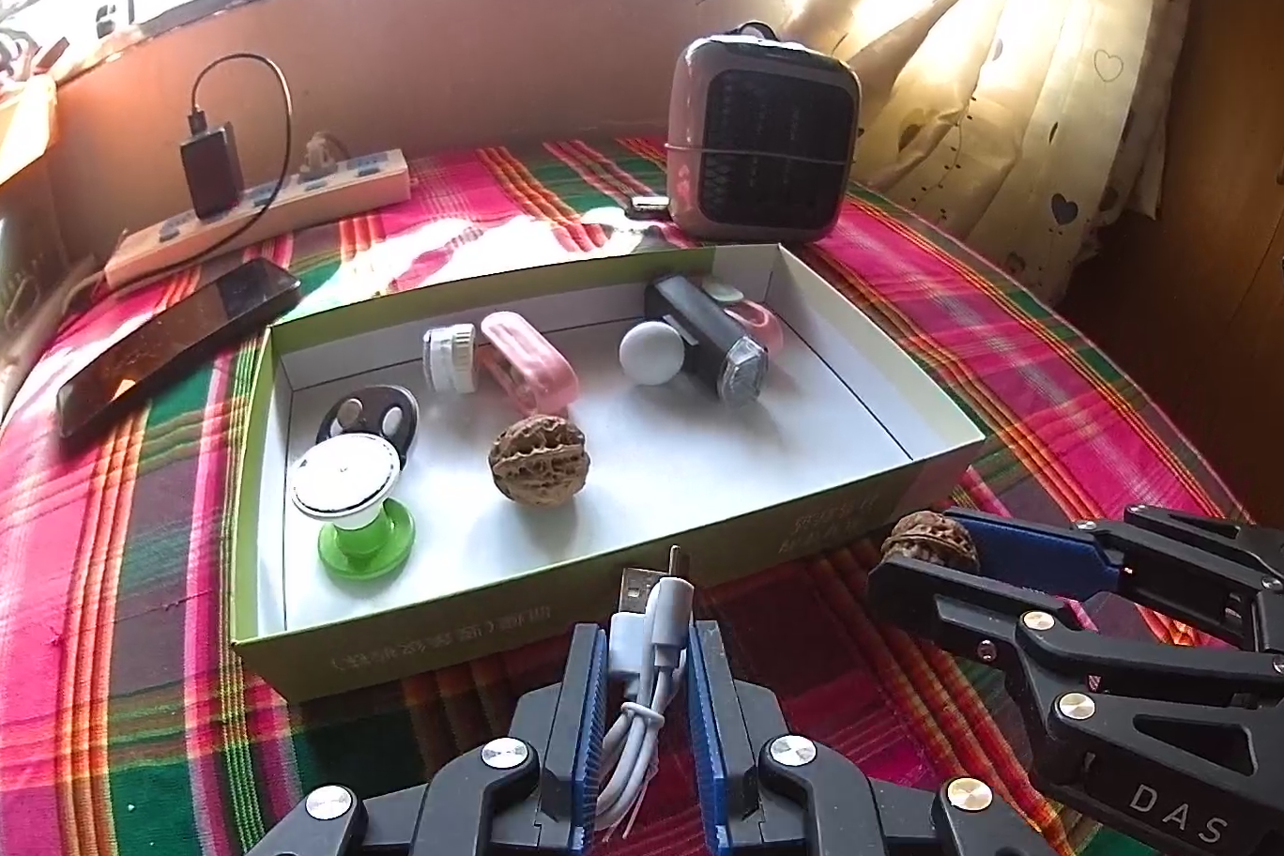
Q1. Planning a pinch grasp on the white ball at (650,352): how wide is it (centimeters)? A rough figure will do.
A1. Approximately 3 cm

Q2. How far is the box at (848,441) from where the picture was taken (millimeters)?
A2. Approximately 226 mm

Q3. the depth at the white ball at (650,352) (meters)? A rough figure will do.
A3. Approximately 0.22 m

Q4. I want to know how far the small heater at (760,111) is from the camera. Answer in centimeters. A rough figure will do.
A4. Approximately 28 cm

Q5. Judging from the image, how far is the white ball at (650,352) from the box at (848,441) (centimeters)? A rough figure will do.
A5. Approximately 9 cm

